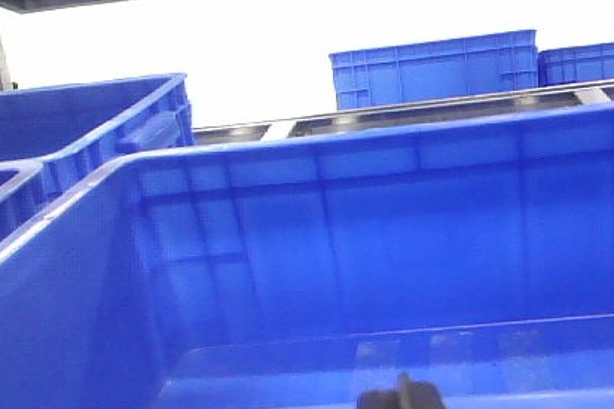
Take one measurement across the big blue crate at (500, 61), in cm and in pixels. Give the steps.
Physical size ~ 42.5 cm
Edge pixels: (335, 82), (535, 58)
Size in pixels = sqrt((535 - 335)**2 + (82 - 58)**2) = 201 px
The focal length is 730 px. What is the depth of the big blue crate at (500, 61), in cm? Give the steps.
Depth = focal length * physical size / size in pixels = 730 * 42.5 / 201 = 154.4 cm
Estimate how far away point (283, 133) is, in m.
1.150
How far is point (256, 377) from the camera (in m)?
0.531
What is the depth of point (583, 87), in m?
1.184
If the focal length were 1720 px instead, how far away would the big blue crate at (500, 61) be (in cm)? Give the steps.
Depth = focal length * physical size / size in pixels = 1720 * 42.5 / 201 = 363.7 cm
